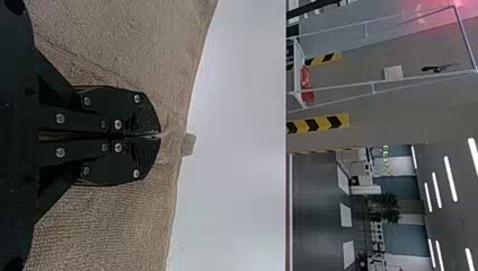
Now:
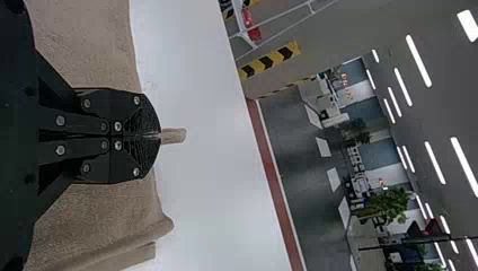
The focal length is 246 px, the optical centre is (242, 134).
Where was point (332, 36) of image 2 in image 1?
[388, 120]
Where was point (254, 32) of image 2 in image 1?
[308, 94]
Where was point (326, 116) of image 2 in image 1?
[356, 183]
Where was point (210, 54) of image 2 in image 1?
[262, 171]
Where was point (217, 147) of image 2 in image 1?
out of view
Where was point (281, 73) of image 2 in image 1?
[323, 139]
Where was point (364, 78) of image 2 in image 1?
[407, 154]
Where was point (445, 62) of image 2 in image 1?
out of view
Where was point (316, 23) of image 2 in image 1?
[374, 102]
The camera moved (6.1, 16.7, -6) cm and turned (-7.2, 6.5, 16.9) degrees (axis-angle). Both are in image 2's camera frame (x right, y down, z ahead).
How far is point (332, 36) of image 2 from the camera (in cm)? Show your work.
Same point in image 1: (388, 120)
Lens distortion: small
With the camera's turn undone = (388, 120) rotated by (7.2, -6.5, -16.9) degrees = (342, 54)
Disparity in y = 54 - 36 = 18 px
Pixels from centre = 54 - 134 = -80 px
Depth = (focal length × move down - pixels from centre × move ahead) / disparity = (246 × 16.7 - (-80) × (-6)) / 18 = (4108.2 - 480) / 18 = 3628.2 / 18 = 201.6 cm
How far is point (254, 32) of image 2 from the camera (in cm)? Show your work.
Same point in image 1: (308, 94)
Lens distortion: small
With the camera's turn undone = (308, 94) rotated by (7.2, -6.5, -16.9) degrees = (262, 49)
Disparity in y = 49 - 32 = 17 px
Pixels from centre = 49 - 134 = -85 px
Depth = (focal length × move down - pixels from centre × move ahead) / disparity = (246 × 16.7 - (-85) × (-6)) / 17 = (4108.2 - 510) / 17 = 3598.2 / 17 = 211.7 cm
